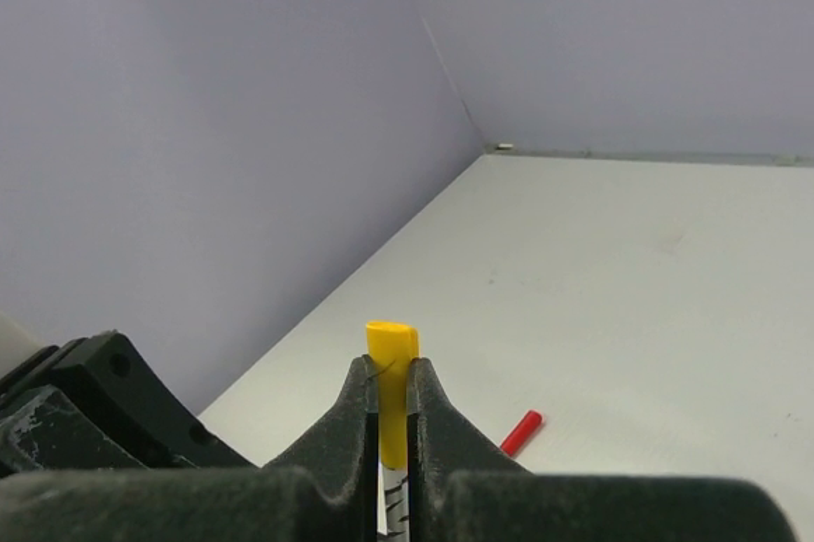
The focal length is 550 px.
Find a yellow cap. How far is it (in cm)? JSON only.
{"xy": [391, 341], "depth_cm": 13.7}
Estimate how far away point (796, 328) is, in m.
0.370
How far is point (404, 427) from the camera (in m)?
0.129
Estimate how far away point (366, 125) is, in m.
0.746
